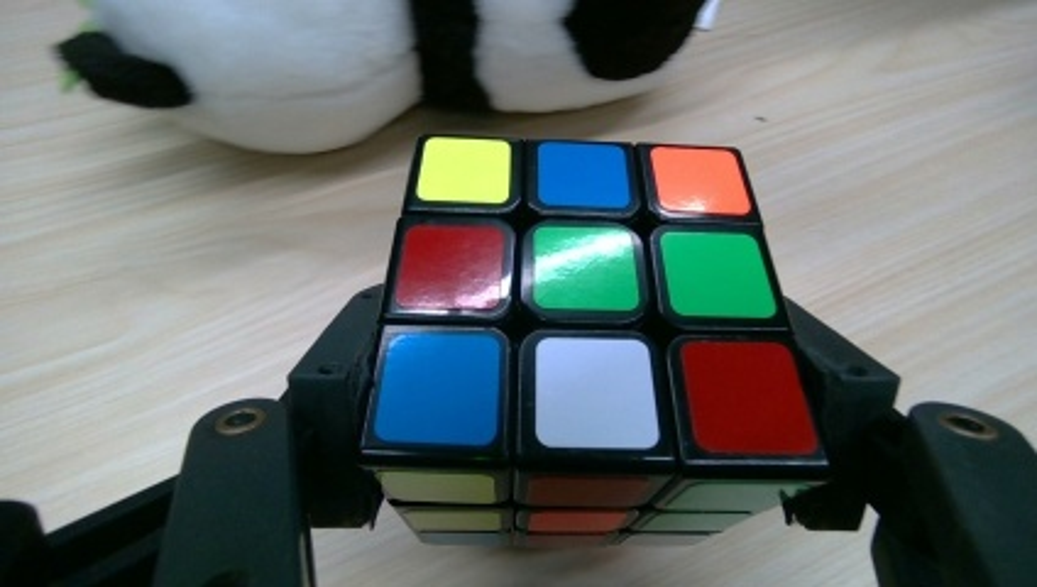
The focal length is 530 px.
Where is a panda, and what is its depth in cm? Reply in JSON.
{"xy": [282, 77], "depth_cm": 15.7}
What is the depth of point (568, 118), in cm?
23.0
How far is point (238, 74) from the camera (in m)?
0.16
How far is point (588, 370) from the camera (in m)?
0.06
